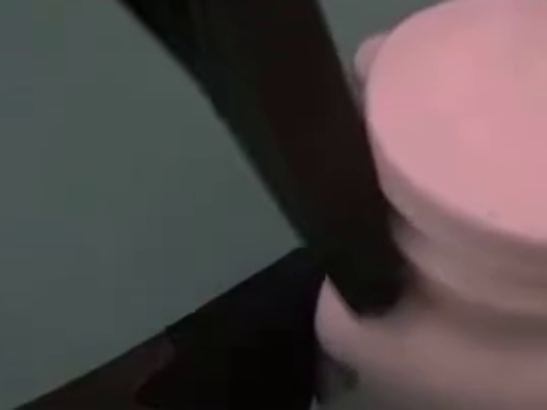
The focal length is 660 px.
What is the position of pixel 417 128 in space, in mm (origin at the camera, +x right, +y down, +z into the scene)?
(15, -8, 67)

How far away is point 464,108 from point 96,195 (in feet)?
0.436

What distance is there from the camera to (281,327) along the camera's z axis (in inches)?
3.37

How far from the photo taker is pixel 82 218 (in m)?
0.180

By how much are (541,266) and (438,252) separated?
1.1cm

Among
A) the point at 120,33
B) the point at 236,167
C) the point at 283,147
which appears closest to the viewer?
the point at 283,147

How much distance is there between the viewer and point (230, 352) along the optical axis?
0.243 feet

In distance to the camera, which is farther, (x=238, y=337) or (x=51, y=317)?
(x=51, y=317)

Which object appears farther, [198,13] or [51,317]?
[51,317]

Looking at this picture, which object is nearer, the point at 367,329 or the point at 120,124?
the point at 367,329

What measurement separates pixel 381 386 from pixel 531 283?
0.026 m

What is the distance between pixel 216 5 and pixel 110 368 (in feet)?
0.126

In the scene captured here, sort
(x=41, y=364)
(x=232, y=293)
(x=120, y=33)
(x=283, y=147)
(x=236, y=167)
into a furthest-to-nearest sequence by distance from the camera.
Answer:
(x=120, y=33) > (x=236, y=167) > (x=41, y=364) > (x=232, y=293) > (x=283, y=147)

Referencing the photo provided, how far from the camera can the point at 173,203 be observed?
0.586 feet

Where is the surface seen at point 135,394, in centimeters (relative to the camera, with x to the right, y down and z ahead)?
(-1.2, 1.8, 6.7)

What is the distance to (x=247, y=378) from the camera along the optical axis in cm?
7.7

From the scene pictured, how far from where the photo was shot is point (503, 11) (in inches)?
2.98

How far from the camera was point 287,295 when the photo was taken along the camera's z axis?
0.292ft

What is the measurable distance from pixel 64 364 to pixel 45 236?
0.119 ft

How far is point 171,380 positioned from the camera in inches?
2.70

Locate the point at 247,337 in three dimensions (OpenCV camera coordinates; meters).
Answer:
(-0.002, 0.015, 0.078)

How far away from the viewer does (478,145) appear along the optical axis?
0.211 ft

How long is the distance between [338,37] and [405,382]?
0.154 meters
